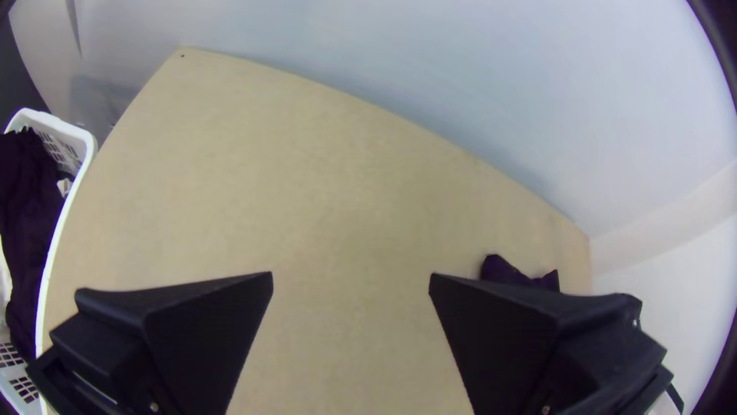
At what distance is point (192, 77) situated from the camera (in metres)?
0.329

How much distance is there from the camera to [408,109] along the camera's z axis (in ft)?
1.482

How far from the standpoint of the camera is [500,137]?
46.5cm

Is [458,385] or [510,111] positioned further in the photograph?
[510,111]

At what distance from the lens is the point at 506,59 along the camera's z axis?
31.1 cm

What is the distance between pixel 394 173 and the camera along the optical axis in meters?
0.392

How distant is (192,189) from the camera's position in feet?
0.926

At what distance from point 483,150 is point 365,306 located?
41.5cm

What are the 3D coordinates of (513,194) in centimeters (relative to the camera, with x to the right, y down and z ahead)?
(35.0, -4.0, 49.0)

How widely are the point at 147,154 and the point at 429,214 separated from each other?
0.415 m

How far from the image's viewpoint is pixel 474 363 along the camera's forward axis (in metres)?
0.068

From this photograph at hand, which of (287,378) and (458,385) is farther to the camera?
(458,385)

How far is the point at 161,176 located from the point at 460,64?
46.0 cm

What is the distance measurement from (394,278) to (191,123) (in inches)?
13.83

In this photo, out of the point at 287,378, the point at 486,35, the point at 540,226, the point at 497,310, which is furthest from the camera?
the point at 540,226

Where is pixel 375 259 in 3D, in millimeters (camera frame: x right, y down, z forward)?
(32, 60, 334)

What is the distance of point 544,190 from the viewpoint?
57.5 cm

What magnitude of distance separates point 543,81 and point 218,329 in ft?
1.693

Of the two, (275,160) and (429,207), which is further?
(429,207)

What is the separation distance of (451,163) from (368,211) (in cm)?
20.1

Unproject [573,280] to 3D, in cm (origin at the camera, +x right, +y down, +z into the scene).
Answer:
(58.9, 18.0, 49.6)

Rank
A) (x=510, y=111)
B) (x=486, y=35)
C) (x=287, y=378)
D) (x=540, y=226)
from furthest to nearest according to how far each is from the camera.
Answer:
(x=540, y=226), (x=510, y=111), (x=486, y=35), (x=287, y=378)

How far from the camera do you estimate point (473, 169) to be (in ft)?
1.524
